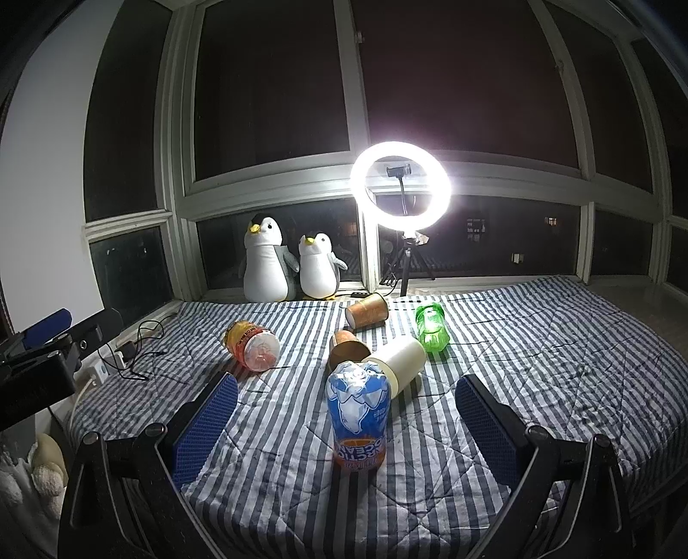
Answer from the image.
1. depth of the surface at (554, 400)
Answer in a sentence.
The surface at (554, 400) sits 30.4 centimetres from the camera.
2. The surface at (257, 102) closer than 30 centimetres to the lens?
no
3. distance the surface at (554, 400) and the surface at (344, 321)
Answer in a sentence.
The surface at (554, 400) and the surface at (344, 321) sit about 51.2 centimetres from each other.
